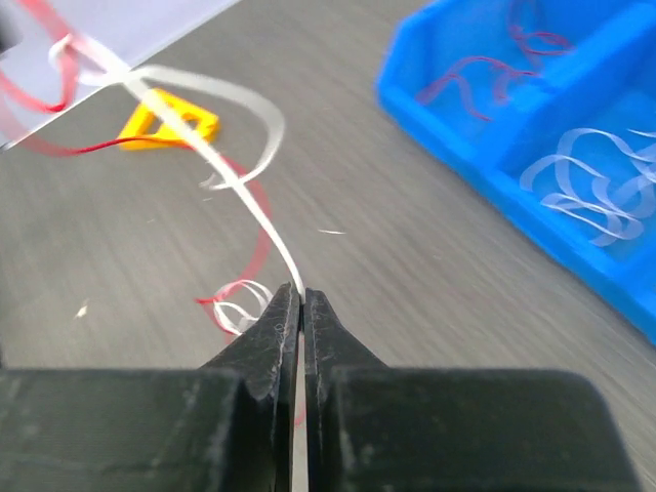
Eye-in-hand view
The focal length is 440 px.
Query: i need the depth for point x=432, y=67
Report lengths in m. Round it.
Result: approx. 0.50 m
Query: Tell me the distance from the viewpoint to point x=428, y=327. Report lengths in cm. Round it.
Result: approx. 42 cm
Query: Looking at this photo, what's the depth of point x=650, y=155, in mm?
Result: approx. 451 mm
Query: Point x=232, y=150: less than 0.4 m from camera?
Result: no
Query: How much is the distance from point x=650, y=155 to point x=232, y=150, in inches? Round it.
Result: approx. 18 in
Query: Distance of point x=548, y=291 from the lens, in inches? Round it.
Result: approx. 16 in
